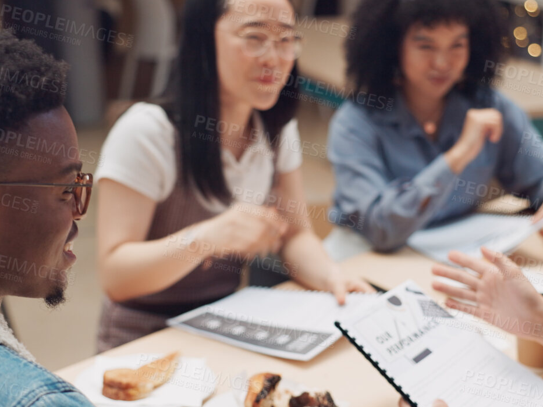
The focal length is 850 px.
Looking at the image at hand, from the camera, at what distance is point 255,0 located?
2.01 metres

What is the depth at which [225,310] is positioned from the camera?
176cm

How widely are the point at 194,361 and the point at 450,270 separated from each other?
495 mm

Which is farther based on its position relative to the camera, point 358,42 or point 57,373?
point 358,42

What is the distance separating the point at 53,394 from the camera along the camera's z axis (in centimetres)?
80

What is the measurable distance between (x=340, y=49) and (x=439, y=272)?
3.34 m

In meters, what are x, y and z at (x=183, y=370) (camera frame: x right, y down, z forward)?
(-0.16, 0.29, 1.51)

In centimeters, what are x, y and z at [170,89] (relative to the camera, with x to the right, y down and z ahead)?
(-24, -27, 207)

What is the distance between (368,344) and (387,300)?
140 millimetres

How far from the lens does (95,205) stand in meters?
4.83

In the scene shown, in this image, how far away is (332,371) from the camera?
1538mm

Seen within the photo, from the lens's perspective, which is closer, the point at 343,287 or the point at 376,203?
the point at 343,287

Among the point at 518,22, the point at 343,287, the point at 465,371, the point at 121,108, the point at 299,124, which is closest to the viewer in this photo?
the point at 465,371

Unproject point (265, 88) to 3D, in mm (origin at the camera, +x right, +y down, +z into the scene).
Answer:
(-15, -273, 2030)

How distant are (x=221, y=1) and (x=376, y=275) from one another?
2.44ft

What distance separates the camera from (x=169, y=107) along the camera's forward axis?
79.8 inches

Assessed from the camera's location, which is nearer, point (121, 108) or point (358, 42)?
point (358, 42)

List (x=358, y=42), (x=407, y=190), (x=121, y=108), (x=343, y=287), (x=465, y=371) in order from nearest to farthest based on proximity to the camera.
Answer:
(x=465, y=371) → (x=343, y=287) → (x=407, y=190) → (x=358, y=42) → (x=121, y=108)

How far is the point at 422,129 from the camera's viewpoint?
102 inches

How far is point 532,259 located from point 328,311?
66cm

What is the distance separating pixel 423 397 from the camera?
4.28 ft

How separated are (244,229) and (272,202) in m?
0.50

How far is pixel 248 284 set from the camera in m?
2.89
